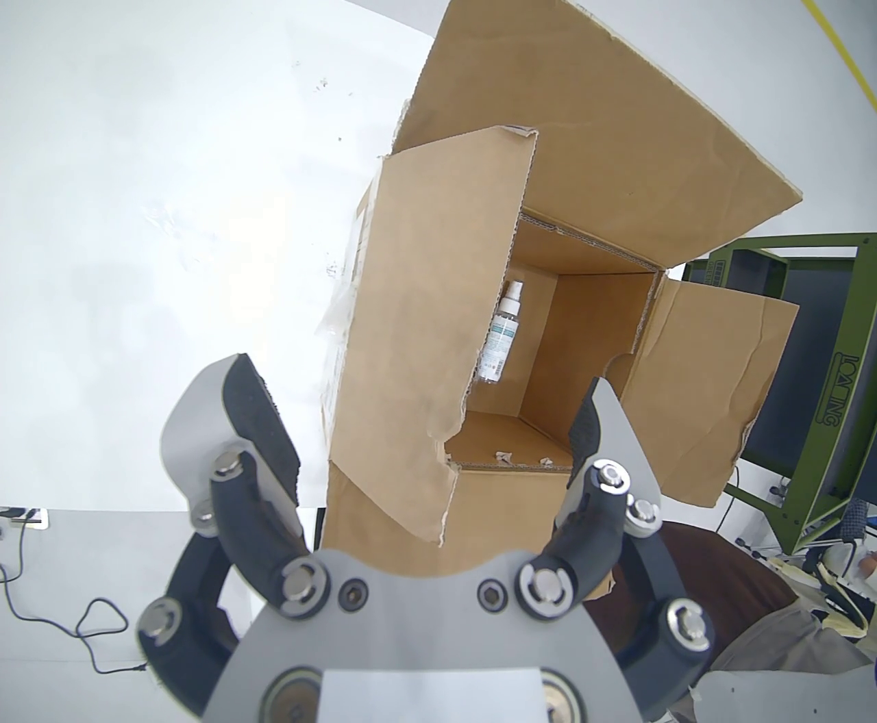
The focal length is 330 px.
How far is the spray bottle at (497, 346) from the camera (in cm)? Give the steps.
Physical span ≈ 14.0 cm
Opposite edges: (486, 382), (518, 281)
Apparent span = √((518 - 486)² + (382 - 281)²) = 106 px
Depth = focal length · physical span / apparent span = 330 · 14.0 / 106 = 43.6 cm
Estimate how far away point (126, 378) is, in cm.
33.3
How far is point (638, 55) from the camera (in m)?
0.152
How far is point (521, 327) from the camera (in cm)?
48.4
